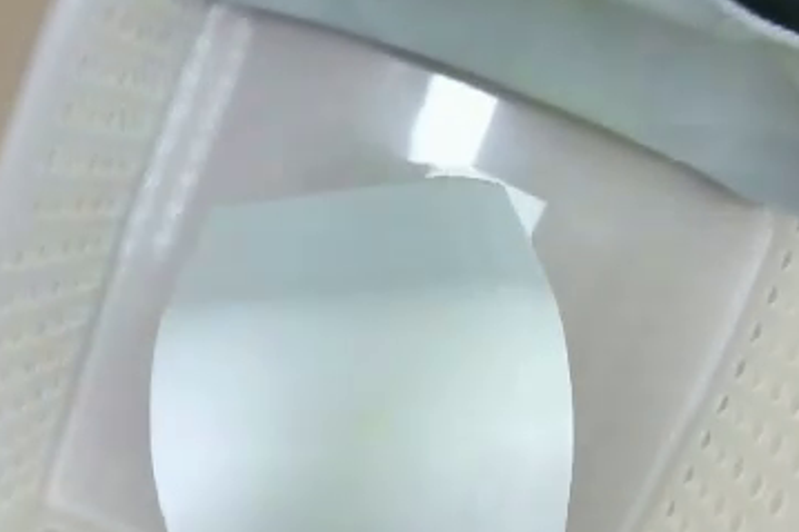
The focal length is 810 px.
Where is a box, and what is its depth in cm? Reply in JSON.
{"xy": [361, 459], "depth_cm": 8.8}
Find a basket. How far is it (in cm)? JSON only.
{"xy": [30, 328], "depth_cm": 21.1}
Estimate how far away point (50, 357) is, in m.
0.229
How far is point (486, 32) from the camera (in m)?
0.182
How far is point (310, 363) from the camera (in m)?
0.088
